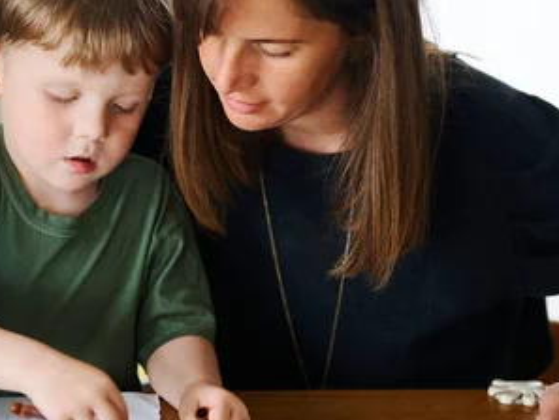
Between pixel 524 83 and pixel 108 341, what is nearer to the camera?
pixel 108 341

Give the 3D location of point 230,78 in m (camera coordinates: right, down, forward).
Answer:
(-0.04, -0.12, 1.18)

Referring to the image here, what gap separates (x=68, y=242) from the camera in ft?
4.10

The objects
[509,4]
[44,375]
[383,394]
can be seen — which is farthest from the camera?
[509,4]

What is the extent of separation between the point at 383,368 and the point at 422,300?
0.09 m

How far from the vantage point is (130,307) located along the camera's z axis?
1271 millimetres

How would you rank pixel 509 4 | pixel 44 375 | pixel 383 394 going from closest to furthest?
pixel 44 375
pixel 383 394
pixel 509 4

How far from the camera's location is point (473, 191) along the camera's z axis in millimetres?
1403

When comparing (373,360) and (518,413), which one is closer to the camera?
(518,413)

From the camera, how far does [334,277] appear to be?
55.0 inches

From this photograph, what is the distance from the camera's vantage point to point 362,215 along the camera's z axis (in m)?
1.30

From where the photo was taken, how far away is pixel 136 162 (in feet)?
4.30

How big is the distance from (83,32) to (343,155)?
32 cm

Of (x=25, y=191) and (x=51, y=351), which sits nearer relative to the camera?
(x=51, y=351)

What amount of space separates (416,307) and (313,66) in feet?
1.05

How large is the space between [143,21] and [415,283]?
0.41m

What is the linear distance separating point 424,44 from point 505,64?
2879 mm

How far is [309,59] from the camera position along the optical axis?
1196mm

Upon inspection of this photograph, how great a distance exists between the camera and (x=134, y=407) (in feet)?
3.87

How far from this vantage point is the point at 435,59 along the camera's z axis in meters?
1.39

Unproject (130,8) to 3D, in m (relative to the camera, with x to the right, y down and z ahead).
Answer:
(-0.13, -0.18, 1.20)

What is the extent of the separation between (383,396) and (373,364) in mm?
194

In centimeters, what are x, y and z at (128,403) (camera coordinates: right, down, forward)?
(-13, 17, 119)
